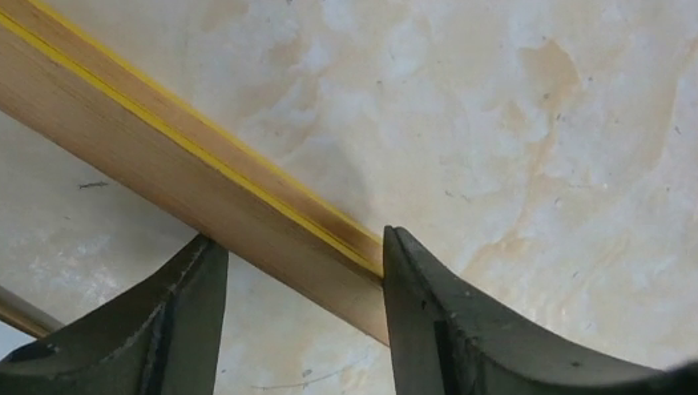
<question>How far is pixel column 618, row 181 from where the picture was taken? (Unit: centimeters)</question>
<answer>18.4 cm</answer>
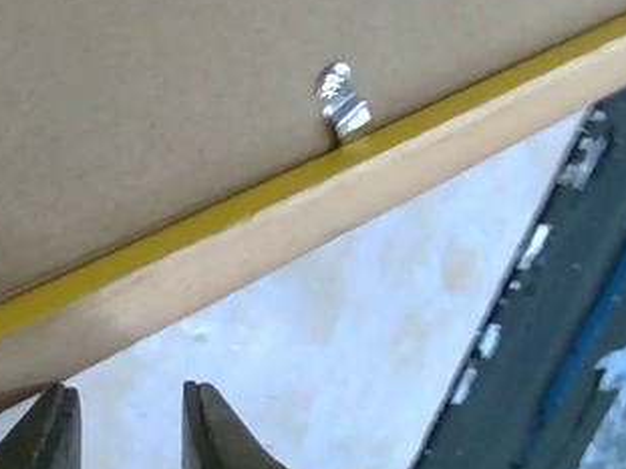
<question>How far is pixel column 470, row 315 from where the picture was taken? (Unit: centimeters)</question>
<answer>27.5 cm</answer>
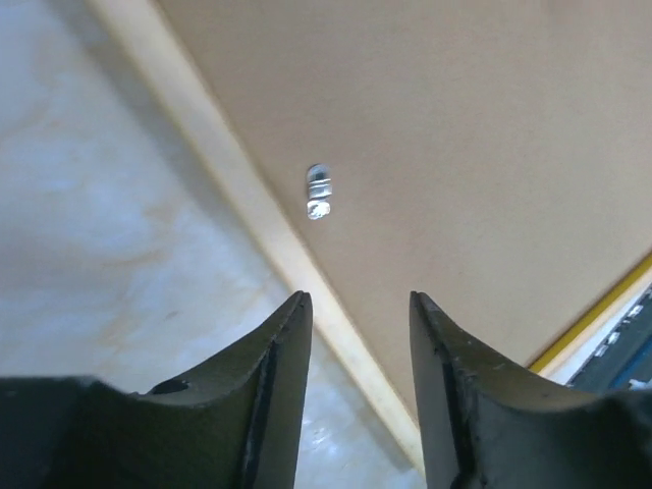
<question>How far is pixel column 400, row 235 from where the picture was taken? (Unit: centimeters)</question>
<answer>22.0 cm</answer>
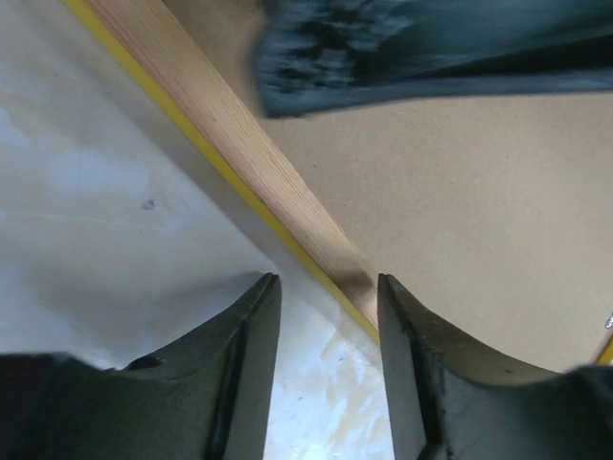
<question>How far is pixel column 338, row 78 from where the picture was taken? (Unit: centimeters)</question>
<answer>6.8 cm</answer>
